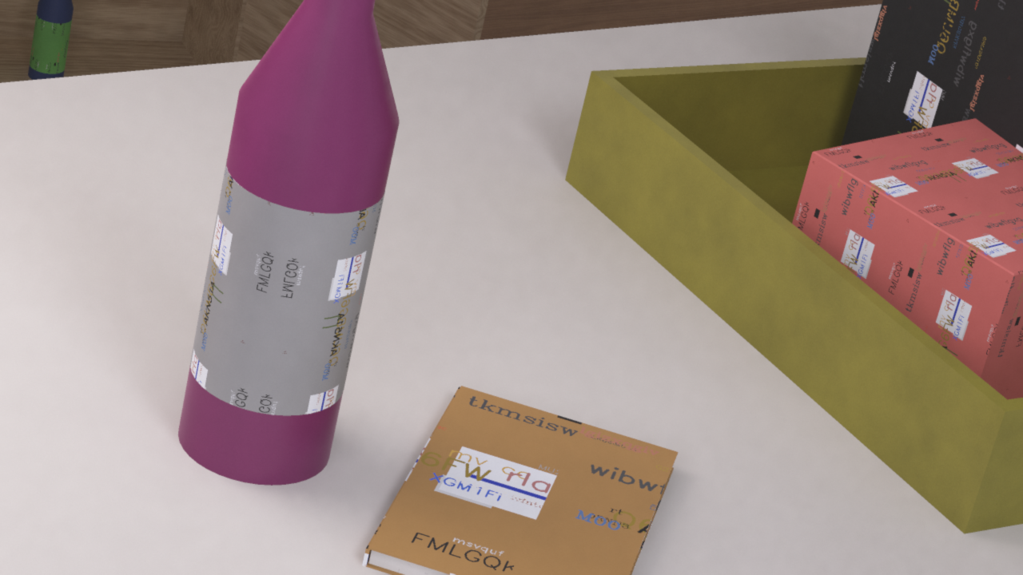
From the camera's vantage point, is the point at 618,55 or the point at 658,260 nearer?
the point at 658,260

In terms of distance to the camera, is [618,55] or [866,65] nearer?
[866,65]

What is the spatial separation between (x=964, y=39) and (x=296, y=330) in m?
0.563

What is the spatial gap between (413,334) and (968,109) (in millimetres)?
399

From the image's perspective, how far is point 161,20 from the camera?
387.4cm

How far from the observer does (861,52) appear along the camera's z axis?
6.735 ft

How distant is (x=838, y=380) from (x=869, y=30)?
2.004 ft

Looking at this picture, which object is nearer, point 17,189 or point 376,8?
point 17,189

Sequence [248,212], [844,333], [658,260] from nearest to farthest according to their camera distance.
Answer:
[248,212], [844,333], [658,260]

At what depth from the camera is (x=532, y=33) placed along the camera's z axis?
13.844ft

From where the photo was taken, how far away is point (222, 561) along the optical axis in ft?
4.269

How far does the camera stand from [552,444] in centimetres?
143.7

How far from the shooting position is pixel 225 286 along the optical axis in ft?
4.360

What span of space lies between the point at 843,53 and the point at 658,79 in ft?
1.131

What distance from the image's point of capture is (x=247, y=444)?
135.5 cm

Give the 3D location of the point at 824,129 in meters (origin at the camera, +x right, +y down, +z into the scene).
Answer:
(0.204, -0.103, 1.833)

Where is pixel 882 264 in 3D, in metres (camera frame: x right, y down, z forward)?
(0.209, -0.013, 1.585)

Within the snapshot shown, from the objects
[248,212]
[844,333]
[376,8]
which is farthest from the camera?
[376,8]

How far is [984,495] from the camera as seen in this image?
1458 millimetres

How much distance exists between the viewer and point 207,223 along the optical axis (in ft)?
5.244

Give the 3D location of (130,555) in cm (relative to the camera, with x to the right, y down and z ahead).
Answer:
(-17.4, 12.3, 129.0)

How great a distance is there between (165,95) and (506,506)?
477 millimetres

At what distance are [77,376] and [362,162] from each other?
22.0 cm
